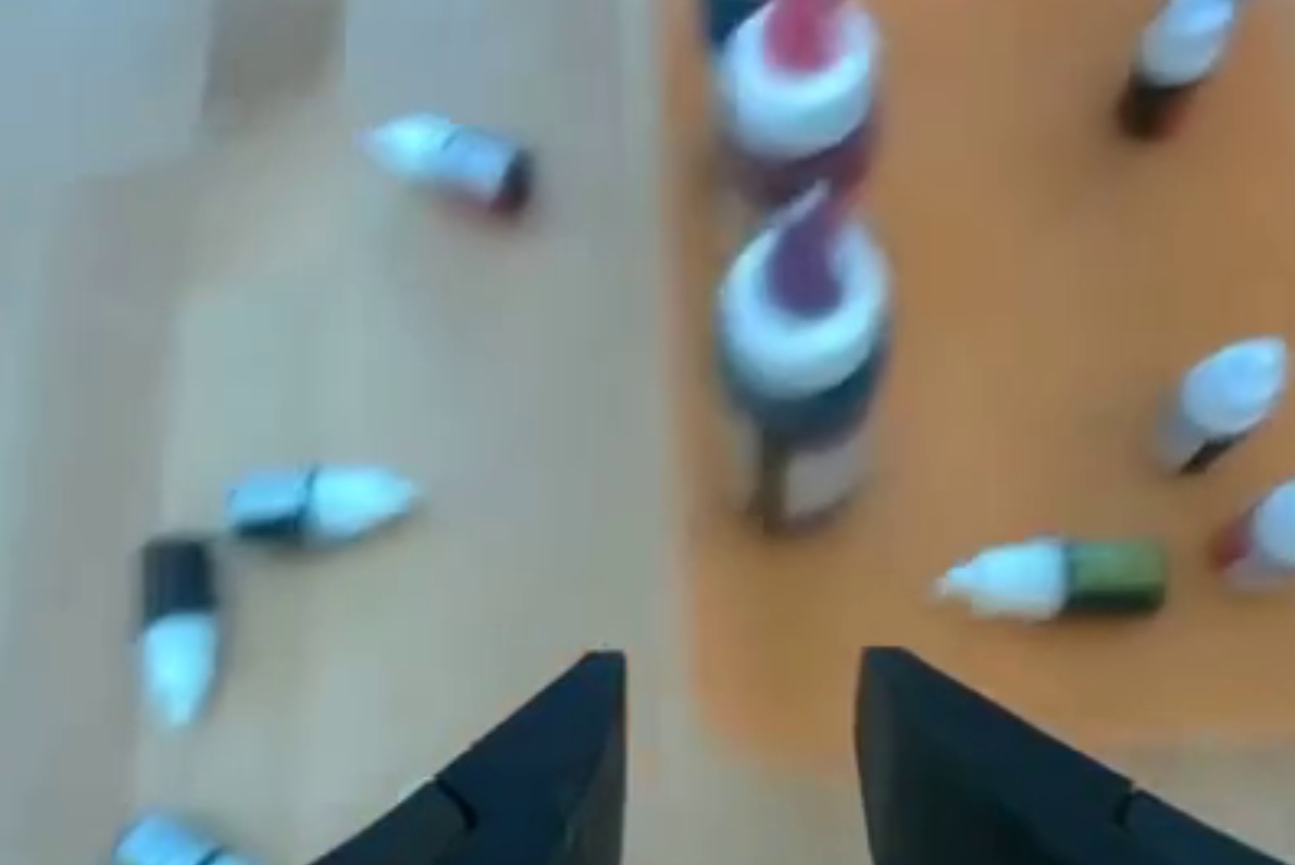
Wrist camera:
(1) Width of the tiny white-capped bottle at <1234, 386> please. Use centimeters. Reply in plain English.
Solution: Just about 1.8 cm.
(2) At what distance from the camera does the tiny white-capped bottle at <1234, 386> appear (centimeters)? Reply in plain English.
Solution: 23.0 cm.
